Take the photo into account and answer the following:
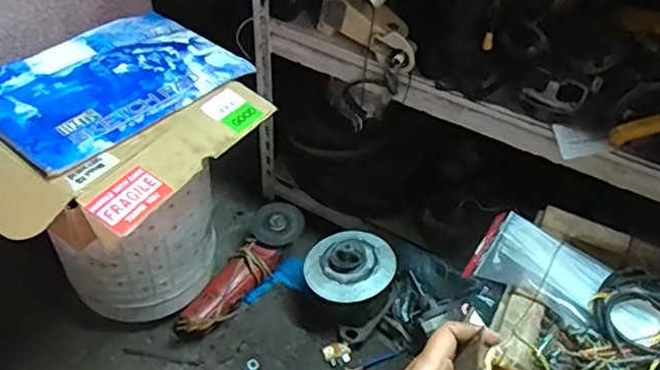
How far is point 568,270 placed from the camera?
69.5 centimetres

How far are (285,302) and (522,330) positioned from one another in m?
0.503

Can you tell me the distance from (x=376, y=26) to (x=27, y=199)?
519 millimetres

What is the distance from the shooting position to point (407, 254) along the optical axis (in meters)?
1.068

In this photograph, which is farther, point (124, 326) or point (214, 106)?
point (124, 326)

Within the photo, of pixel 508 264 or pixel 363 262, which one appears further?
pixel 363 262

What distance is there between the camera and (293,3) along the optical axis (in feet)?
2.967

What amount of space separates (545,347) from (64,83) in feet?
2.154

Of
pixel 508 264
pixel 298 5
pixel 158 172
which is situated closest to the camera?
pixel 158 172

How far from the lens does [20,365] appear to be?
97.8cm

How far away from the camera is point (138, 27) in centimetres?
84.3

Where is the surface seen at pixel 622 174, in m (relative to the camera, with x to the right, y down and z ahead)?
(0.389, -0.014, 0.785)

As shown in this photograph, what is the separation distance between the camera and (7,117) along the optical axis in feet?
2.237

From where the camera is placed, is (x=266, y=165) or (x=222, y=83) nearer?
(x=222, y=83)

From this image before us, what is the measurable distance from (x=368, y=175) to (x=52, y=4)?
1.991 feet

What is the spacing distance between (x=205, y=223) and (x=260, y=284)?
190 mm

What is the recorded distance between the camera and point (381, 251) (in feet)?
3.285

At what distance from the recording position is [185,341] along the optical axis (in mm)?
1023

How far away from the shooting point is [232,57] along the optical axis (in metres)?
0.829

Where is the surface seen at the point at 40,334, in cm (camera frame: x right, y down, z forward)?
(-48.9, 25.3, 100.6)

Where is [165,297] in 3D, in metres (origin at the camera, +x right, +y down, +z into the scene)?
(-0.266, 0.182, 0.962)

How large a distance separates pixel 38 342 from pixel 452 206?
0.736 m

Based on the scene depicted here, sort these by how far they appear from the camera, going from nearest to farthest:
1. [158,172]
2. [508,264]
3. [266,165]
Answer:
[158,172] < [508,264] < [266,165]
